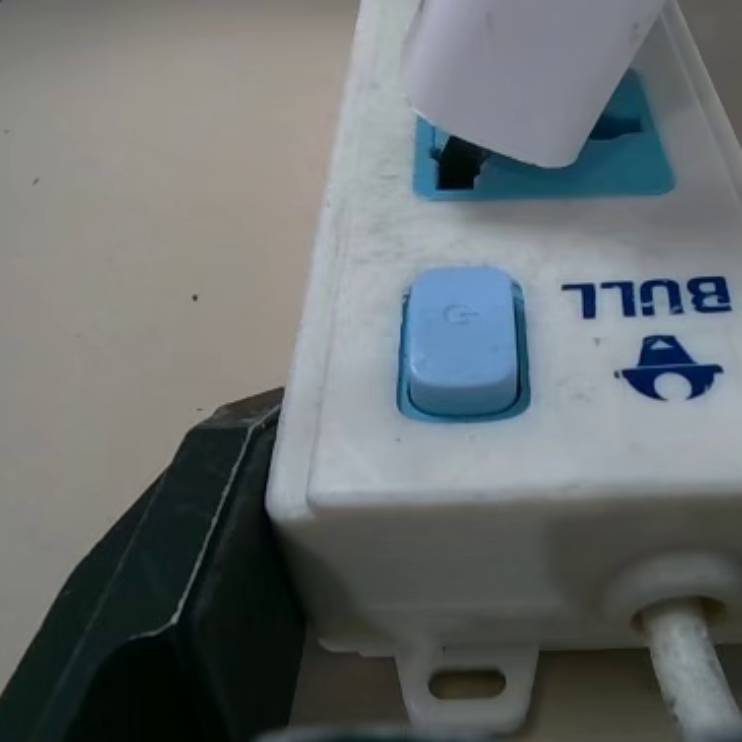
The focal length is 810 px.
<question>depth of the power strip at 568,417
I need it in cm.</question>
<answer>7.4 cm.</answer>
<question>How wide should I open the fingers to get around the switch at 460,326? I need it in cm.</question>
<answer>1.1 cm.</answer>
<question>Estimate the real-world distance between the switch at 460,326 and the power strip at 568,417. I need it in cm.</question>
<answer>1.4 cm.</answer>
